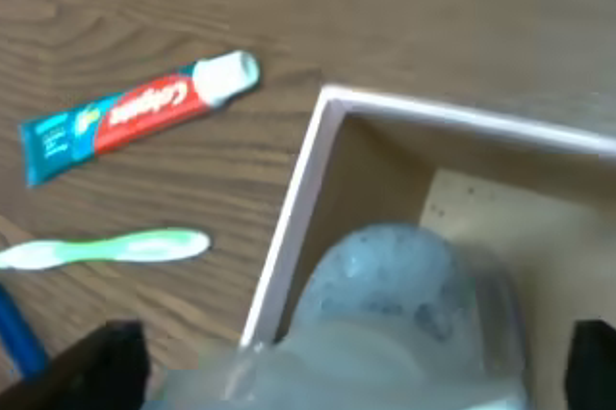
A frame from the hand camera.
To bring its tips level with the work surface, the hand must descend 15 cm.
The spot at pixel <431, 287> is 10 cm above the work surface.
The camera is 24 cm above the work surface.
